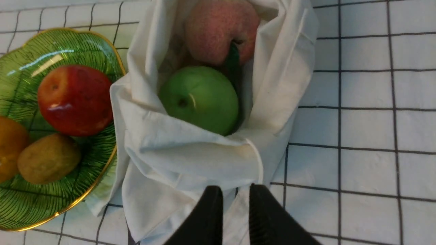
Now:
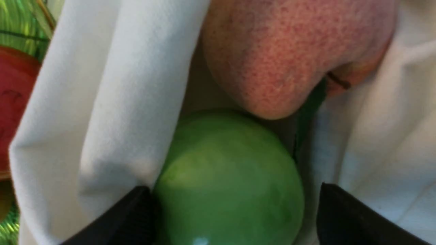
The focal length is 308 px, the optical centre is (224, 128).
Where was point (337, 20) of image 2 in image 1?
[229, 13]
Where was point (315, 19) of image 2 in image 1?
[221, 13]
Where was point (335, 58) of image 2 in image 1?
[231, 26]
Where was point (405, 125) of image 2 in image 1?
[267, 55]
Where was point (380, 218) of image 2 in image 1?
on the gripper
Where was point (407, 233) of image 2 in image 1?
on the gripper
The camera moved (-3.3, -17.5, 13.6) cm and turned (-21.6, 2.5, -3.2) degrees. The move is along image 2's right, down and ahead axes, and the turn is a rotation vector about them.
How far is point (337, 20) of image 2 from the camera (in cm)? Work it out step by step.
Same point in image 1: (229, 13)
Lens distortion: small
Corrected for the turn = (229, 13) rotated by (21.6, -2.5, 3.2) degrees = (227, -150)
Disparity in y = -150 - 20 = -170 px
Pixels from centre = -150 - 128 = -278 px
Depth = (focal length · move down - pixels from centre · move ahead) / disparity = (308 · (-17.5) - (-278) · 13.6) / (-170) = (-5390 - (-3780.8)) / (-170) = -1609.2 / (-170) = 9.5 cm
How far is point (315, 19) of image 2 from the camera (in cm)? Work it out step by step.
Same point in image 1: (221, 13)
Lens distortion: small
Corrected for the turn = (221, 13) rotated by (21.6, -2.5, 3.2) degrees = (217, -151)
Disparity in y = -151 - 19 = -170 px
Pixels from centre = -151 - 128 = -279 px
Depth = (focal length · move down - pixels from centre · move ahead) / disparity = (308 · (-17.5) - (-279) · 13.6) / (-170) = (-5390 - (-3794.4)) / (-170) = -1595.6 / (-170) = 9.4 cm
